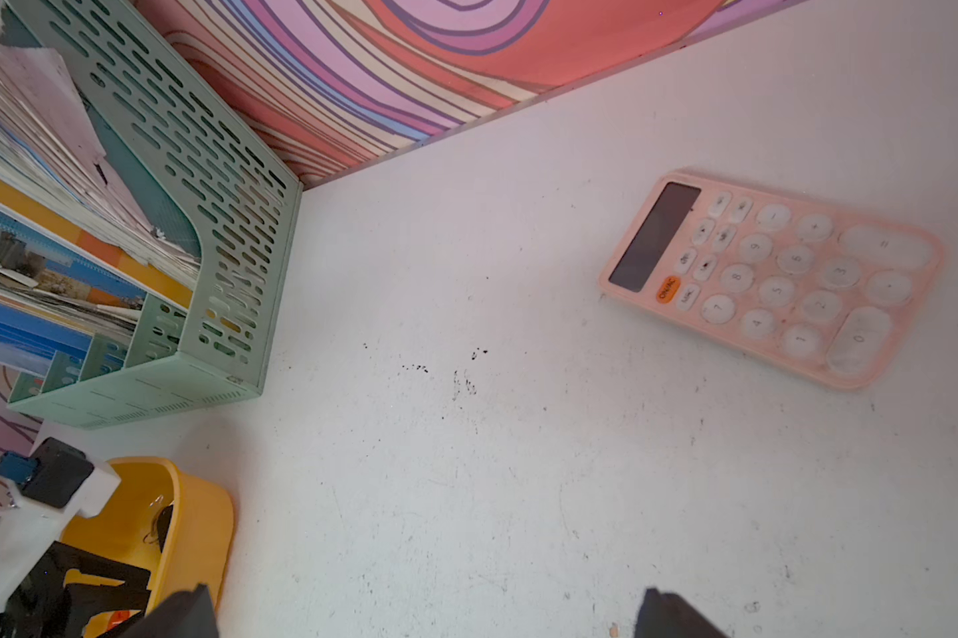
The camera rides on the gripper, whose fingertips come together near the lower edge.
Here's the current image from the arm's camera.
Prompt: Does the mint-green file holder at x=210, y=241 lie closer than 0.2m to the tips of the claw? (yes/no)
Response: No

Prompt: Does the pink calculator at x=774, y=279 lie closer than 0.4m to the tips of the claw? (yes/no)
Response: Yes

